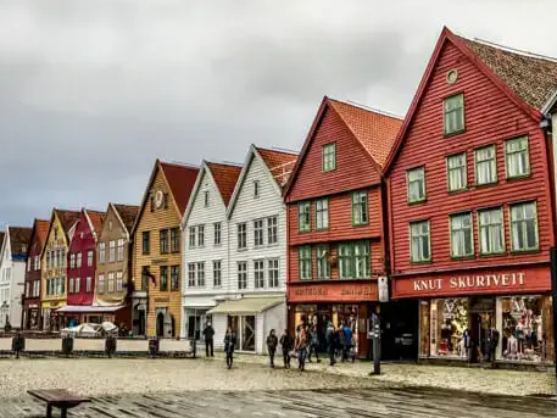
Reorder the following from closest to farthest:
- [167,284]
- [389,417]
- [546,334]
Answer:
[389,417] < [546,334] < [167,284]

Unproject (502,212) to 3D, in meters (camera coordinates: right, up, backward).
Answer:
(8.98, -0.14, -28.47)

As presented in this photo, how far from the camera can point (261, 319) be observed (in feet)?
134

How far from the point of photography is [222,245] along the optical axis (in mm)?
46800

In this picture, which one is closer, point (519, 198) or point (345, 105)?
point (519, 198)

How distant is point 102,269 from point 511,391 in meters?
47.4

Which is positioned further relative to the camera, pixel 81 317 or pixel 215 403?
pixel 81 317

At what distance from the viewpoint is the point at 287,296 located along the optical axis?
4033 centimetres

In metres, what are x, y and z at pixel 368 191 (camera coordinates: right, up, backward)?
(4.52, 0.86, -35.58)

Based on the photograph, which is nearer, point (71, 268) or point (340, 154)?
point (340, 154)

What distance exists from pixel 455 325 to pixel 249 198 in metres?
18.1

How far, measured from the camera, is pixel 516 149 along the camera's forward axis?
1114 inches

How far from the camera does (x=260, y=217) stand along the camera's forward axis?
43.8 m

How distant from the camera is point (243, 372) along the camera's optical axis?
2718cm

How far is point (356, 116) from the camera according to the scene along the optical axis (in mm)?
38863

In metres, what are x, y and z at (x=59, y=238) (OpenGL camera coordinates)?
(-22.74, -3.03, -73.49)

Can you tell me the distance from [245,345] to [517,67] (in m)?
21.8

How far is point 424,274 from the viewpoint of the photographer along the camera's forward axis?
3162cm

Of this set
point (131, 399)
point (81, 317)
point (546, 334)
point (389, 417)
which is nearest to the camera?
point (389, 417)

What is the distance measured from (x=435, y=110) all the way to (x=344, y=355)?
12.0 meters

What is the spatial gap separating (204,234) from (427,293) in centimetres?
2114

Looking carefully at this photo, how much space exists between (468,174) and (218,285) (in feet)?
70.3

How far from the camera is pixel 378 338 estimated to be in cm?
2635
